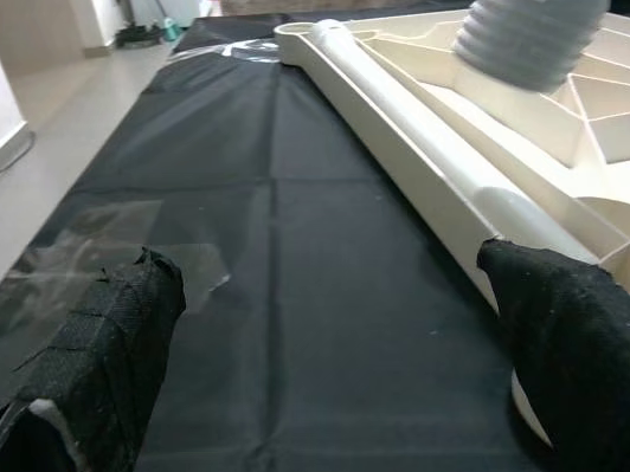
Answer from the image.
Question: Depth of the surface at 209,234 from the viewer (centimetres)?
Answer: 28.8 cm

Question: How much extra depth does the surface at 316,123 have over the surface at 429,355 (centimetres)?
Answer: 21.0 cm

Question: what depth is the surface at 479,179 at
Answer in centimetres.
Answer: 26.6 cm

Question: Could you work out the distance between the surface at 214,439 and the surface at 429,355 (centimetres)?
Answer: 9.5 cm

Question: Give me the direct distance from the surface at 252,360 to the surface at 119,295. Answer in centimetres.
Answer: 13.9 cm

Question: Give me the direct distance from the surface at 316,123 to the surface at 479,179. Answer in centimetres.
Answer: 19.0 cm

